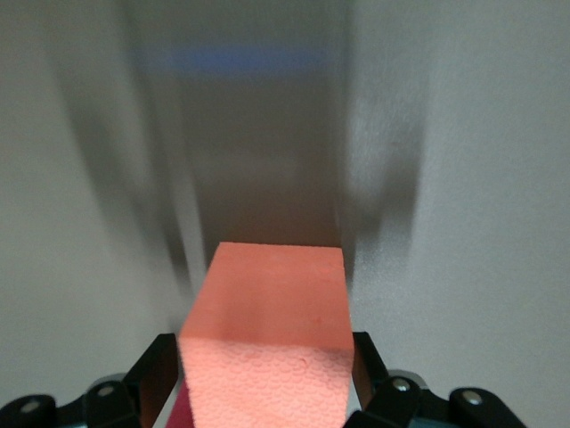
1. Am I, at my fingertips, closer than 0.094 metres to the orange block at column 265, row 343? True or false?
true
